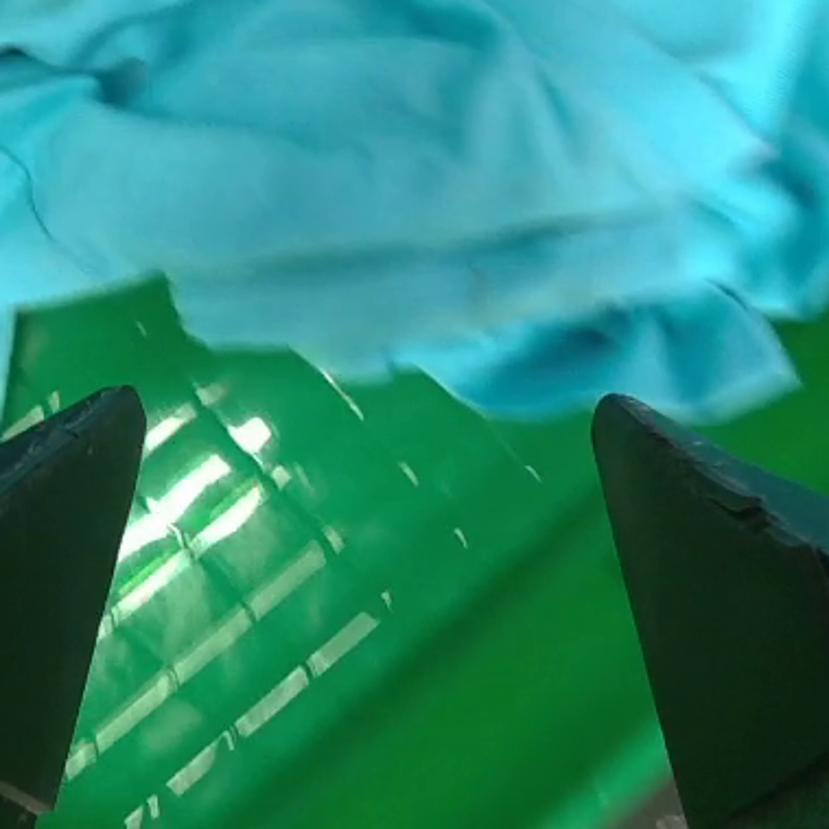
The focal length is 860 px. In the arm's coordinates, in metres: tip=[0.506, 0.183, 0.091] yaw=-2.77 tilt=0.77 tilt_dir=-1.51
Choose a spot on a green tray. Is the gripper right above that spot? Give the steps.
Green tray: pixel (368, 626)
Where the gripper would land: (288, 348)
Offset right in the image ≈ 0.022 m
Offset up in the image ≈ -0.081 m
Image right, in the arm's axes = (cos(yaw), sin(yaw)) = (cos(-2.77), sin(-2.77)) = (-0.932, -0.363)
Image up, in the arm's axes = (-sin(yaw), cos(yaw)) = (0.363, -0.932)
Move = offset right * image right + offset up * image up = 0.022 * (-0.932, -0.363) + (-0.081) * (0.363, -0.932) = (-0.050, 0.068) m
Target = tip + move = (0.506, 0.183) + (-0.050, 0.068) = (0.456, 0.251) m
Distance to move = sqrt((-0.050)^2 + 0.068^2) = 0.084 m
Lined up (within 0.02 m)? 0.084 >= 0.02, so no
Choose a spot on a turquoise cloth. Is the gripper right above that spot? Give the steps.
Turquoise cloth: pixel (523, 90)
Where the gripper would land: (288, 348)
Offset right in the image ≈ 0.038 m
Offset up in the image ≈ 0.061 m
Image right, in the arm's axes = (cos(yaw), sin(yaw)) = (cos(-2.77), sin(-2.77)) = (-0.932, -0.363)
Image up, in the arm's axes = (-sin(yaw), cos(yaw)) = (0.363, -0.932)
Move = offset right * image right + offset up * image up = 0.038 * (-0.932, -0.363) + 0.061 * (0.363, -0.932) = (-0.013, -0.071) m
Target = tip + move = (0.506, 0.183) + (-0.013, -0.071) = (0.493, 0.112) m
Distance to move = sqrt((-0.013)^2 + (-0.071)^2) = 0.072 m
Lined up (within 0.02 m)? 0.072 >= 0.02, so no
